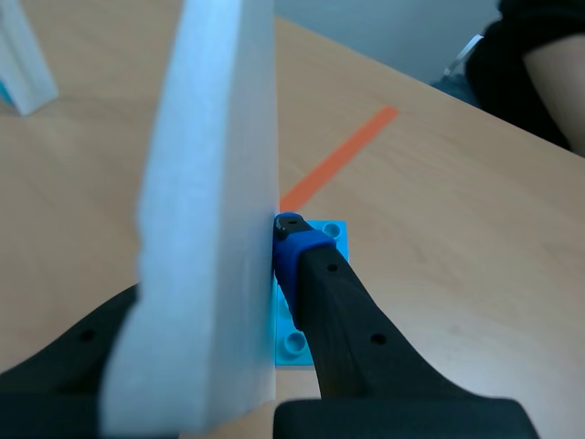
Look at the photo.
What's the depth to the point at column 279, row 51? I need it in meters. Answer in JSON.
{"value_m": 0.527}
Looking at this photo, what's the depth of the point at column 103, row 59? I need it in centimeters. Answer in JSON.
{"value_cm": 44.9}
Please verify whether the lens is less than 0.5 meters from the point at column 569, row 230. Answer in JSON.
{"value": true}
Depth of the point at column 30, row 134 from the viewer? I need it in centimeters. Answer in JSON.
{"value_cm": 34.9}
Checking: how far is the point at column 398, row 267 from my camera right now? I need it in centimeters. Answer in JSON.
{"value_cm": 31.5}
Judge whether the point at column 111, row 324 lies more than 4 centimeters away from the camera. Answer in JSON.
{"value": true}
